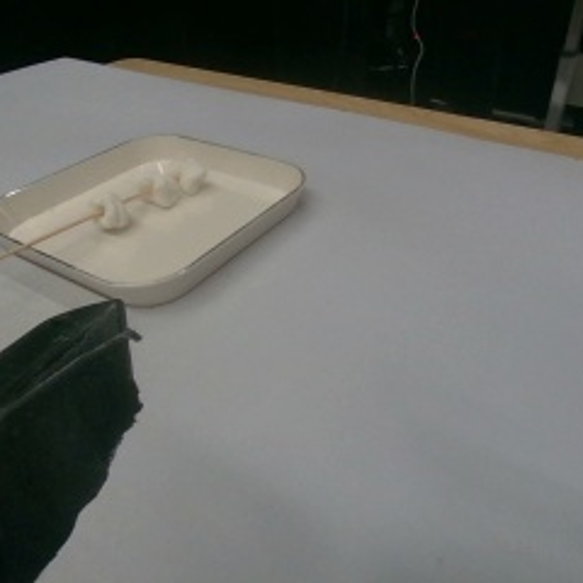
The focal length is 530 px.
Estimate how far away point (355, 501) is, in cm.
17.7
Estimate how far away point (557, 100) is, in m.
1.573
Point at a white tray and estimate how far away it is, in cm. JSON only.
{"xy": [144, 263], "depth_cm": 28.6}
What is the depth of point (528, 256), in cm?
29.0
